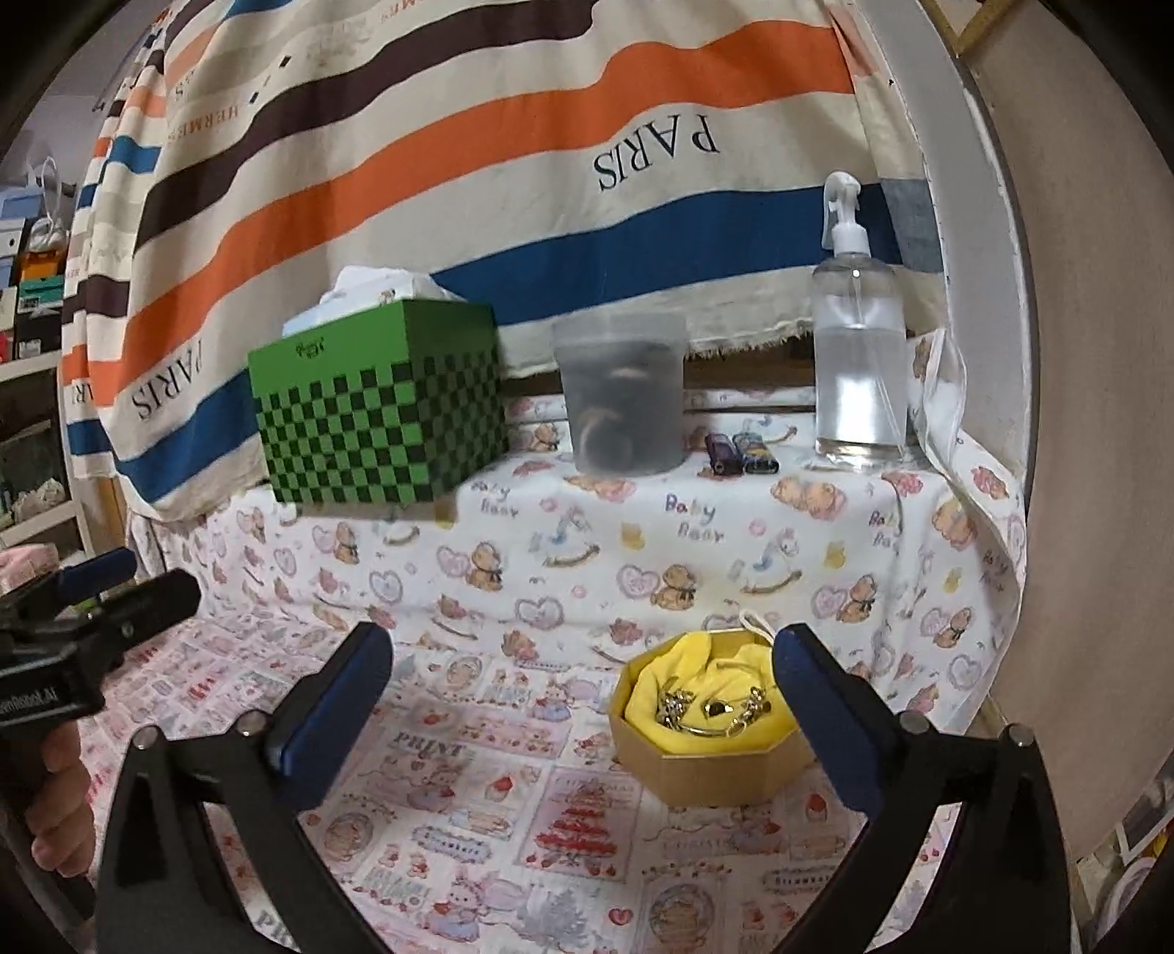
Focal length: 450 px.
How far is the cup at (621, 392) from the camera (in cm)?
30.0
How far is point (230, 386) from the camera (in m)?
0.327
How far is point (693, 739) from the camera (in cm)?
19.6
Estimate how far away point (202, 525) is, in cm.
39.8
